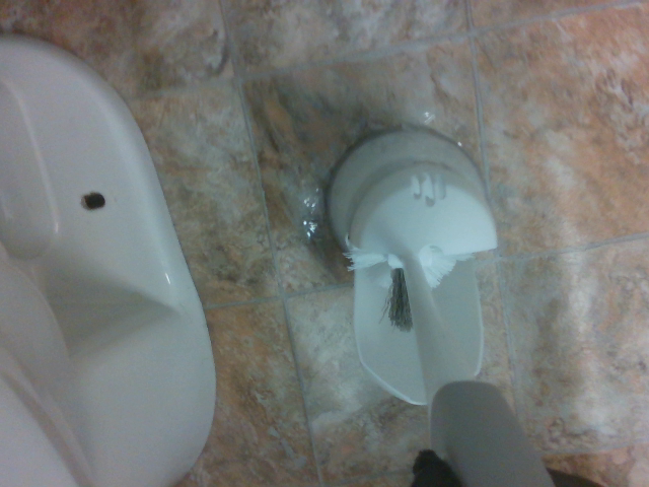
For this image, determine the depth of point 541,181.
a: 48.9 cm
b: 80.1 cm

a

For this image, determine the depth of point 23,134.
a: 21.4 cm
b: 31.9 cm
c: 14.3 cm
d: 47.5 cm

d

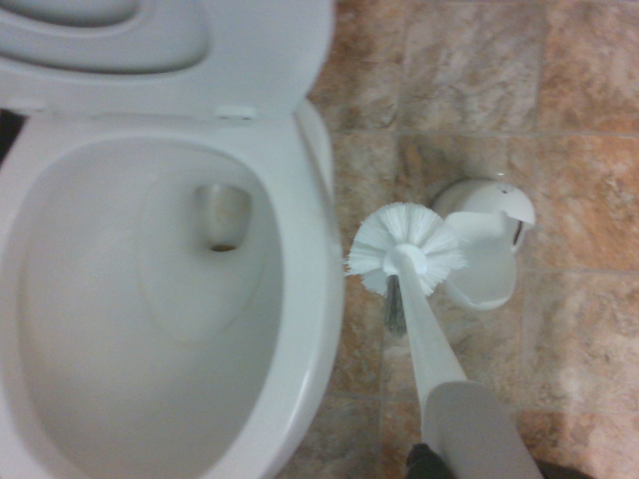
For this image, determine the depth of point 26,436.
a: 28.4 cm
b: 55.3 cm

b

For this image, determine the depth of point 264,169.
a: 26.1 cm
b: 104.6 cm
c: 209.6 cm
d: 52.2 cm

d

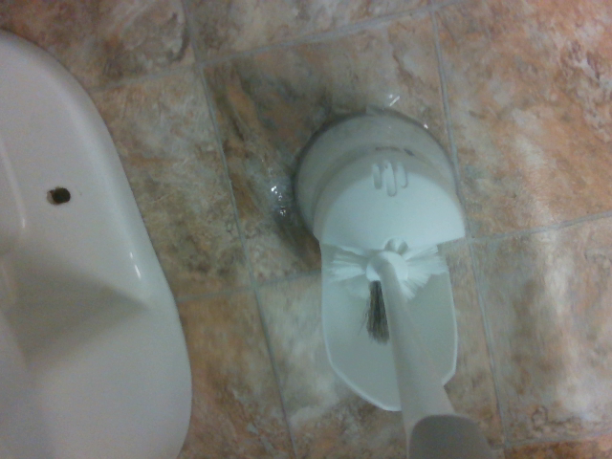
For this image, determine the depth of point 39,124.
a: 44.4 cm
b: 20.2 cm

a

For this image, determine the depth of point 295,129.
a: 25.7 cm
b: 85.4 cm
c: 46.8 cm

c

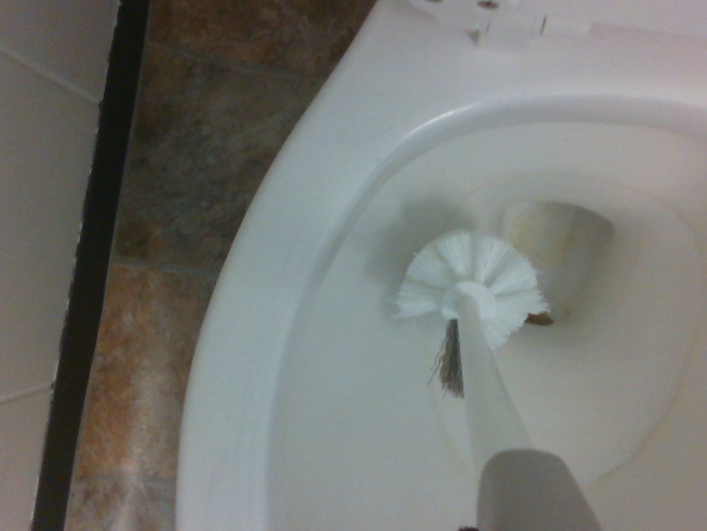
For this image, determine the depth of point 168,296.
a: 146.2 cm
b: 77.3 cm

b

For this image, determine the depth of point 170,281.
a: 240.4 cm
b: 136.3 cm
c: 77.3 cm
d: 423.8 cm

c

